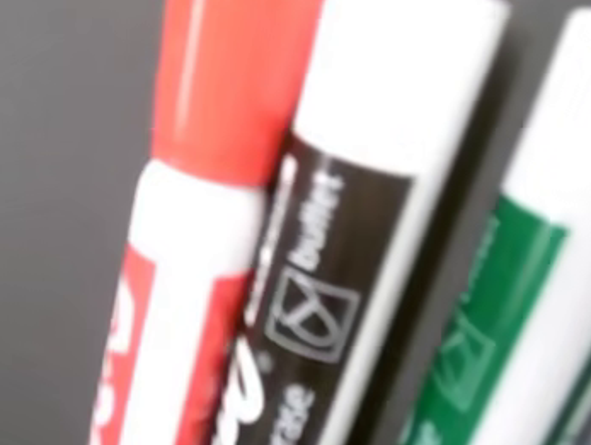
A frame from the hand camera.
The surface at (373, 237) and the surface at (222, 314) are 20 mm apart.
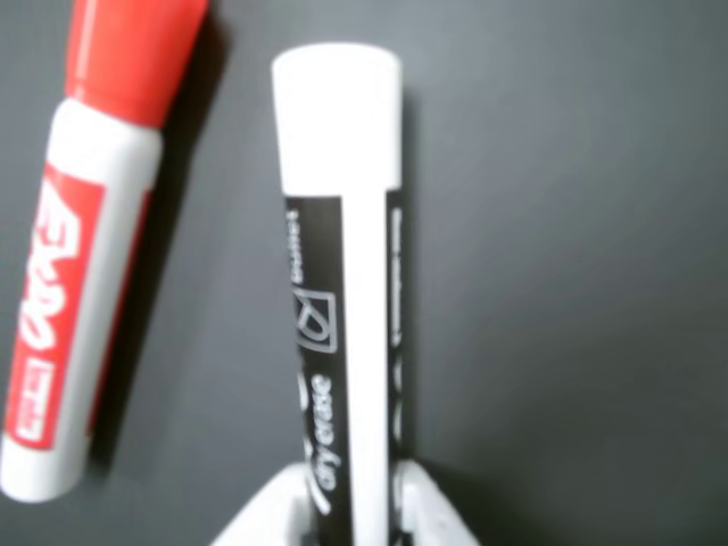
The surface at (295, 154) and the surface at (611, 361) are 68 mm apart.
